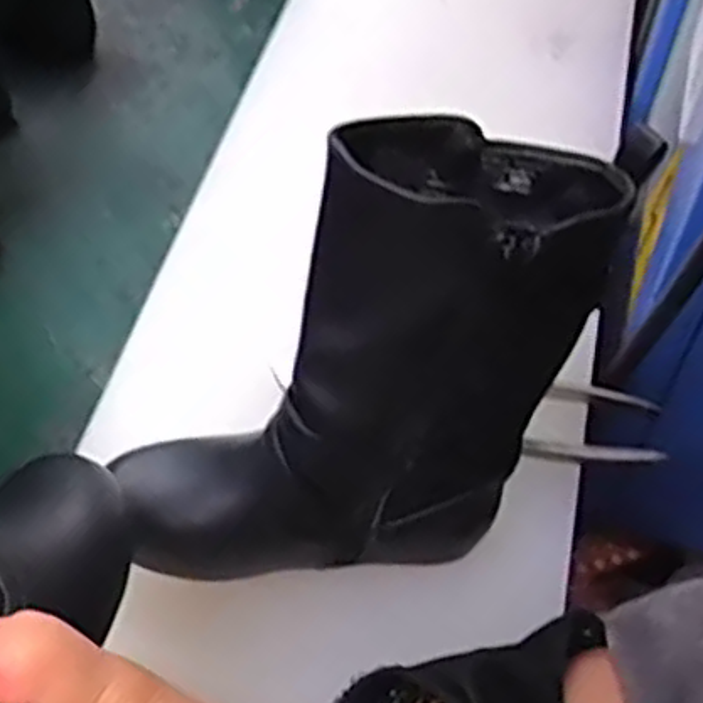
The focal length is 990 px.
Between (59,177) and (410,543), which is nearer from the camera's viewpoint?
(410,543)

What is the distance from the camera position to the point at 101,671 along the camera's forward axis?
0.263m

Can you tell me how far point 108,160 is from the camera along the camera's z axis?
700mm

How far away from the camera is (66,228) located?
65.4 cm

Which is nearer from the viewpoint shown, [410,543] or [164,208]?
[410,543]

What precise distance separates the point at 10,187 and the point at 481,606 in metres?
0.427

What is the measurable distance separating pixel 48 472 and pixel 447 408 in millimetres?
148

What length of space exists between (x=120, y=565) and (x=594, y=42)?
540 millimetres

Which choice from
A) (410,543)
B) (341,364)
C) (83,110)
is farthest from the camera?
(83,110)

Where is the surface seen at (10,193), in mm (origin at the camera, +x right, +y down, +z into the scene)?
(-231, -107, 667)

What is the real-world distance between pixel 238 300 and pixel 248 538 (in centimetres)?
11.7

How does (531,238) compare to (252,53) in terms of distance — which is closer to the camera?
(531,238)

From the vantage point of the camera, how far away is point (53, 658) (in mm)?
255

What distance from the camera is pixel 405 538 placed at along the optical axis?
41.9cm

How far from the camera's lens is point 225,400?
44.5cm

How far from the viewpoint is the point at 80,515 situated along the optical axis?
324mm

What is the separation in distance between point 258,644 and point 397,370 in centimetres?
14.9

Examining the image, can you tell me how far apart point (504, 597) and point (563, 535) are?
43mm

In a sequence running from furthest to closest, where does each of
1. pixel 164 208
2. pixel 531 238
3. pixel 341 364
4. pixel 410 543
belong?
pixel 164 208, pixel 410 543, pixel 341 364, pixel 531 238

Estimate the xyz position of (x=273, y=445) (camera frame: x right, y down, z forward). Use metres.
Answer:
(-0.031, 0.037, 0.387)

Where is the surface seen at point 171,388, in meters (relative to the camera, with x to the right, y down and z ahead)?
(-0.086, 0.018, 0.465)

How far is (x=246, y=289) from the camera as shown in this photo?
1.529 feet

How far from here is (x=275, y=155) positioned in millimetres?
588
